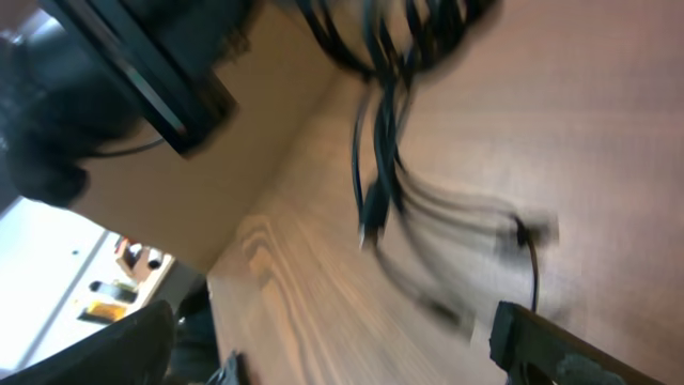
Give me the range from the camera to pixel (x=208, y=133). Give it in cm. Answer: I'd estimate 15.2cm.
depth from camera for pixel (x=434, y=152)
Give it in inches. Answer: 17.9in.
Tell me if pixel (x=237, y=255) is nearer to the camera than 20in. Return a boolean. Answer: false
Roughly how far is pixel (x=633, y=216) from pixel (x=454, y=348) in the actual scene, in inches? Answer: Looks like 6.8in.
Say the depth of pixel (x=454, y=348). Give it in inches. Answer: 11.9in, roughly.
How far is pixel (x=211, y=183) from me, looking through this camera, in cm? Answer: It's roughly 88.2cm from the lens.
